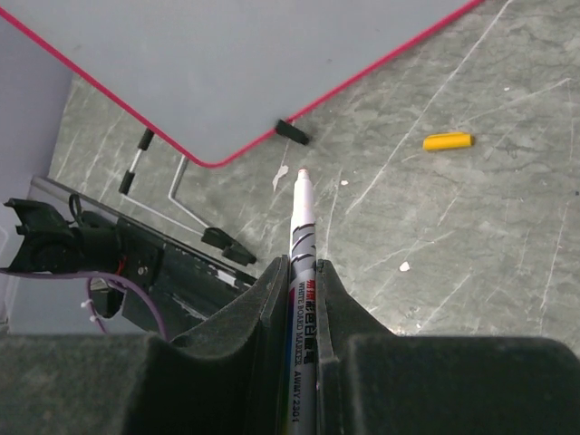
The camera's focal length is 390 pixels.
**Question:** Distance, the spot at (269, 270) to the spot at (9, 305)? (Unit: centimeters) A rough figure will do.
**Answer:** Close to 85 centimeters.

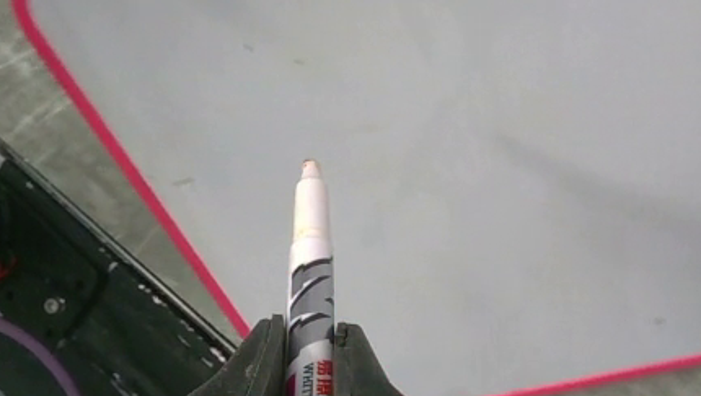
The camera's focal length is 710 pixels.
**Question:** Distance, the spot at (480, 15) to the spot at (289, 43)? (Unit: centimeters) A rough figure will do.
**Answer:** Close to 6 centimeters.

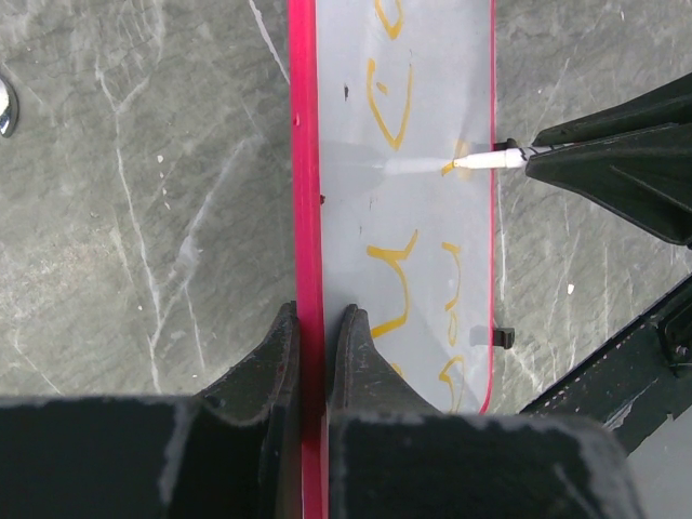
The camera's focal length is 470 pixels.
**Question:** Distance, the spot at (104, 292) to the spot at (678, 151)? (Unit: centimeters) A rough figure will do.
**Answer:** Close to 31 centimeters.

